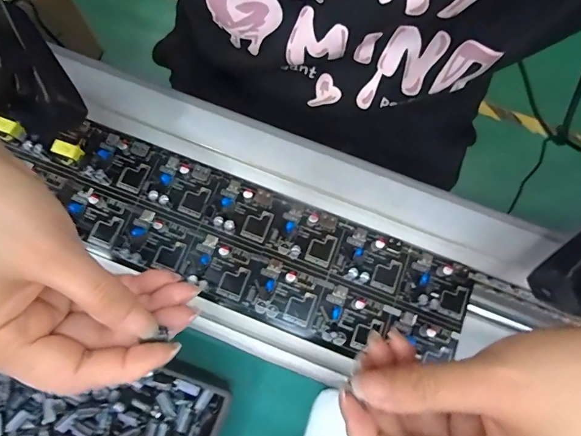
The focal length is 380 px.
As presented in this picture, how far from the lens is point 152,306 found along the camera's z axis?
19.3 centimetres

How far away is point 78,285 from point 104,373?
0.041 meters

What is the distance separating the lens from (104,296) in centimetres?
16.3

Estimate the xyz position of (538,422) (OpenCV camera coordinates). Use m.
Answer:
(0.091, 0.075, 0.144)

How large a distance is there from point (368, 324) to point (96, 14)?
1225 millimetres

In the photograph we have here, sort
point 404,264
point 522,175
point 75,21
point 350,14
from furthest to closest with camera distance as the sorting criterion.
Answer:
point 522,175 → point 75,21 → point 404,264 → point 350,14

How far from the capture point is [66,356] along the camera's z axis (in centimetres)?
16.0

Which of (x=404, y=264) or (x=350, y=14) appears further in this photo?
(x=404, y=264)

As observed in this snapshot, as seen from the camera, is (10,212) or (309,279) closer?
(10,212)

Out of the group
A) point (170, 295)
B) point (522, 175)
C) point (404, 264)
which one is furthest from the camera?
point (522, 175)

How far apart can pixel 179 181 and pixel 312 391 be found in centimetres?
18.0

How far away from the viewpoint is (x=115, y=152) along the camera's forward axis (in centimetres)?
29.4

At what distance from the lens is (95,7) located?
1.086m

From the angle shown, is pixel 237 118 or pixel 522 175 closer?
pixel 237 118

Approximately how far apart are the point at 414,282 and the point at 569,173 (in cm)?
89.9

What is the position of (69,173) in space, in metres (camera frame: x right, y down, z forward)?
(-0.171, -0.034, 0.285)

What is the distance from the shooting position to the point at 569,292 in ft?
0.703

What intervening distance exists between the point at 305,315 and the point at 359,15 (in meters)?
0.212

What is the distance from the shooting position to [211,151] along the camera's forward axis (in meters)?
0.305

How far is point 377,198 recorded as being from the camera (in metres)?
0.292

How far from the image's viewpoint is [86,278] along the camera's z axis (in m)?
0.159

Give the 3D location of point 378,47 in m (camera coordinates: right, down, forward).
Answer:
(0.068, -0.133, 0.299)

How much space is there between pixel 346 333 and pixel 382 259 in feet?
0.203
